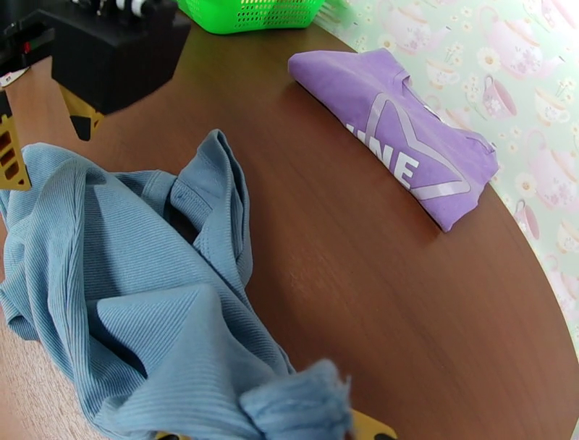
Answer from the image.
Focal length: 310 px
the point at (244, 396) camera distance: 7.7 centimeters
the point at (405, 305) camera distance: 23.1 centimeters
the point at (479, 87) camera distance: 32.5 centimeters
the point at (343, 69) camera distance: 29.1 centimeters
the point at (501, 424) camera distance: 19.6 centimeters
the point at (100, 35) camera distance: 6.9 centimeters
